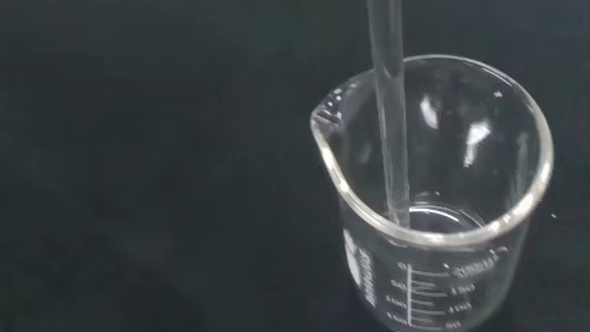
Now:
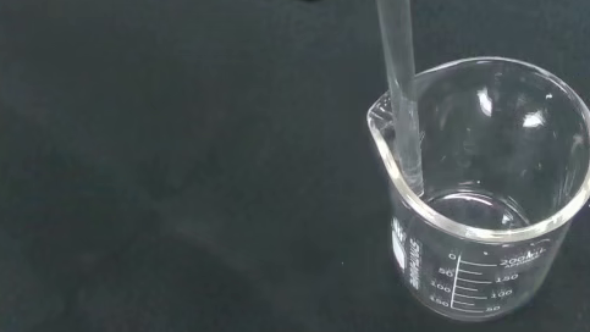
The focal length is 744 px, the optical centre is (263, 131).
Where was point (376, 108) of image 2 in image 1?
[321, 110]
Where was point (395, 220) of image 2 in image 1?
[345, 231]
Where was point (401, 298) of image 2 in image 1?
[358, 317]
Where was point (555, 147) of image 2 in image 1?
[505, 148]
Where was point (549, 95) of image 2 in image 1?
[497, 94]
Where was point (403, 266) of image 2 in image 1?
[359, 282]
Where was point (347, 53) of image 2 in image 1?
[304, 66]
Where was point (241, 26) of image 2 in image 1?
[196, 41]
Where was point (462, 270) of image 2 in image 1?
[414, 281]
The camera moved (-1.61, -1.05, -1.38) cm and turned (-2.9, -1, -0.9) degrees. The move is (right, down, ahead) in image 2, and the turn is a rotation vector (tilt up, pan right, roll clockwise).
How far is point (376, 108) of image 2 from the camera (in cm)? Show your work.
In image 1: (321, 110)
Lens distortion: small
Without the rotation = (321, 110) rotated by (2.9, 1, 0.9) degrees = (335, 73)
Shift in x = 335 - 376 = -41 px
Pixels from centre = 335 - 263 = 72 px
Depth = (focal length × move right - pixels from centre × move ahead) / shift = (744 × (-1.61) - 72 × (-1.38)) / (-41) = (-1197.84 - (-99.36)) / (-41) = -1098.48 / (-41) = 26.8 cm
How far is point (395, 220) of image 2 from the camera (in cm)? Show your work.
In image 1: (345, 231)
Lens distortion: small
Without the rotation = (345, 231) rotated by (2.9, 1, 0.9) degrees = (356, 194)
Shift in x = 356 - 395 = -39 px
Pixels from centre = 356 - 263 = 93 px
Depth = (focal length × move right - pixels from centre × move ahead) / shift = (744 × (-1.61) - 93 × (-1.38)) / (-39) = (-1197.84 - (-128.34)) / (-39) = -1069.5 / (-39) = 27.4 cm
